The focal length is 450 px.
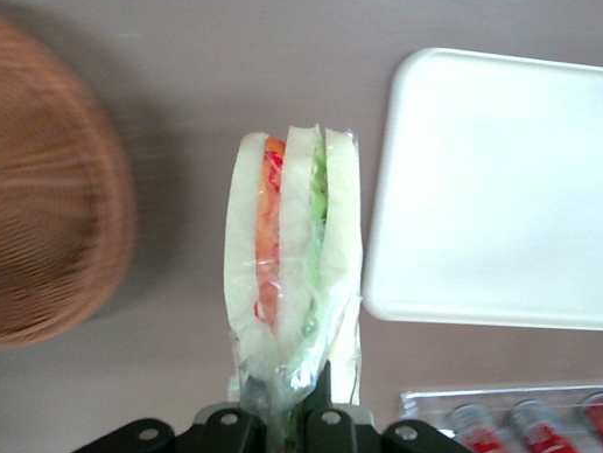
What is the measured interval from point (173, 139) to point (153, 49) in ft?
0.242

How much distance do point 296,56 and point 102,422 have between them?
18.03 inches

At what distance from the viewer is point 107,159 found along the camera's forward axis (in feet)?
1.165

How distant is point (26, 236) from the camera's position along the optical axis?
0.428 metres

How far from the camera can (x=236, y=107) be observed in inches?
15.57

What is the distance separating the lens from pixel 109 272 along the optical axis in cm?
39.2

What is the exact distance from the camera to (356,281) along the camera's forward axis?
0.135 m

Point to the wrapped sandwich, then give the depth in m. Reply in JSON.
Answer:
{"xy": [292, 256], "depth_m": 0.135}

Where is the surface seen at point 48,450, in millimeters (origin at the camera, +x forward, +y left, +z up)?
(546, 300, -266)

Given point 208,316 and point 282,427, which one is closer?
point 282,427

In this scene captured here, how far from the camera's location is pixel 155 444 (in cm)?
10.6

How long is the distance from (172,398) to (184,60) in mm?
364

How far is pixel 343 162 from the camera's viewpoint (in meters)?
0.148

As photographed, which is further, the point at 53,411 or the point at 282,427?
the point at 53,411

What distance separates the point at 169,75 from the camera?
385 millimetres

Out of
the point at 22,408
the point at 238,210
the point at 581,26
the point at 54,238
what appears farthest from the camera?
the point at 22,408

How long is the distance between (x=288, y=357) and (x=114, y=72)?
0.341 meters

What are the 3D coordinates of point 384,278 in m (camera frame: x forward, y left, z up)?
(0.456, -0.085, -0.053)
